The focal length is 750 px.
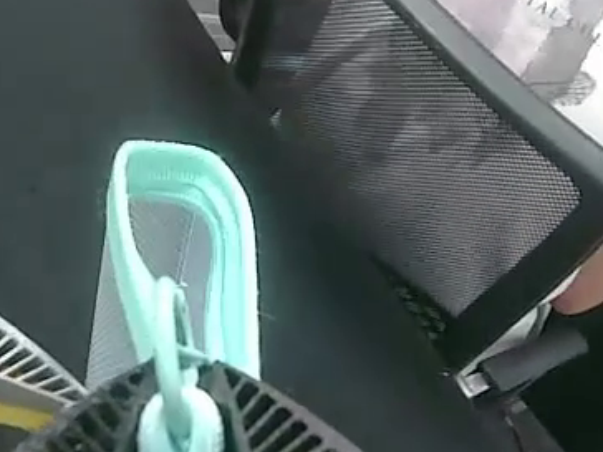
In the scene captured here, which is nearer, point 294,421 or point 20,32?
point 294,421

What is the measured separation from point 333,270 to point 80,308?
21.1 centimetres

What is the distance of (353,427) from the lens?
18.70 inches

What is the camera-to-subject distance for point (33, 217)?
0.45m

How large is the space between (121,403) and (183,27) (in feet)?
2.04

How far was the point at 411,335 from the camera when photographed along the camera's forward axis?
567mm

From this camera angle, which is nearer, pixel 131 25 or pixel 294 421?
pixel 294 421

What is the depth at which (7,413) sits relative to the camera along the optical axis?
0.19 meters

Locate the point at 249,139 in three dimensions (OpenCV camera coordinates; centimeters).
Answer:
(-4.4, -7.2, 63.0)

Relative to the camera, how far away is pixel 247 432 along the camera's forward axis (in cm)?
10.6

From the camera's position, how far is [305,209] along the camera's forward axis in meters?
0.61

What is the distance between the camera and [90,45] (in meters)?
0.60

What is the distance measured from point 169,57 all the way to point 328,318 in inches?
10.87

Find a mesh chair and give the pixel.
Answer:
[438, 158]

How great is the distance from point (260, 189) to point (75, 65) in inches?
6.74

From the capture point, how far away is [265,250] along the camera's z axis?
54.6 centimetres

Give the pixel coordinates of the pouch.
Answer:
(181, 224)

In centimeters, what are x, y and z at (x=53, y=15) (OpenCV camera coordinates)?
(-19.9, -16.9, 60.3)
